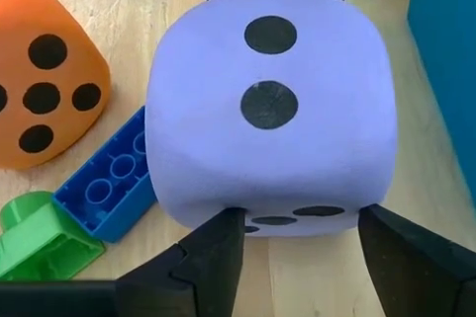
<question>Would pushing the blue brick at [111, 182] to the left, as seen from the camera, move it toward the purple die at [268, 110]?</question>
<answer>no</answer>
<question>Were the green brick at [32, 241] and the blue brick at [111, 182] swapped, would the camera then see the green brick at [32, 241] to the right or left of the blue brick at [111, 182]?</question>
<answer>right</answer>
<question>If crop_x is updated from the green brick at [32, 241]'s center x to the purple die at [268, 110]'s center x, does the crop move toward the right or left?</question>
<answer>right</answer>
<question>Ranking the objects by how close they appear to the image's bottom edge, closest first, does the green brick at [32, 241] rank above the purple die at [268, 110]?</question>
<answer>yes</answer>
<question>Assuming identical actual sizes, which would cover fewer pixels: the purple die at [268, 110] or the blue brick at [111, 182]?</question>
<answer>the blue brick</answer>
